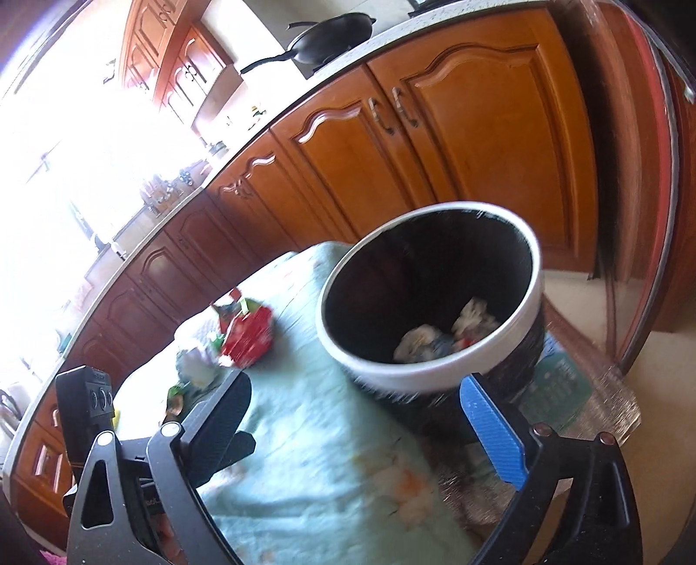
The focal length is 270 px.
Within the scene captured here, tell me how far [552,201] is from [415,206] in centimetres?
40.2

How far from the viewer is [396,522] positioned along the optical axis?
122mm

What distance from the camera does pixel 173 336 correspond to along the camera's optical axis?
4.425 feet

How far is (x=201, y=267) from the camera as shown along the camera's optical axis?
1444 mm

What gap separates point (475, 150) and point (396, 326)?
488 mm

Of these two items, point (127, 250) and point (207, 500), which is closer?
point (207, 500)

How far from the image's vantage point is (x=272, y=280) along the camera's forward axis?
0.43 metres

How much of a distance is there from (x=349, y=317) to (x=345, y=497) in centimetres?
17.2

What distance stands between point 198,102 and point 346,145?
1.30 m

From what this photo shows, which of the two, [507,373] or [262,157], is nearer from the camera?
[507,373]

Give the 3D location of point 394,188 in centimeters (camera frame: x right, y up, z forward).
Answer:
(12.1, 32.2, 74.0)

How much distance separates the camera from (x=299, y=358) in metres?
0.25

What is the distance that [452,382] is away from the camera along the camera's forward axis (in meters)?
0.15

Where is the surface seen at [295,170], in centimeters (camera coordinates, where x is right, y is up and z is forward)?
(-21.4, 46.6, 88.6)

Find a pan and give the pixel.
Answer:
[335,31]

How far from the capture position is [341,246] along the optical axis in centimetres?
44.1

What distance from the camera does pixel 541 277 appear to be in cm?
15.6

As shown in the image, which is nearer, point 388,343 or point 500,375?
point 500,375
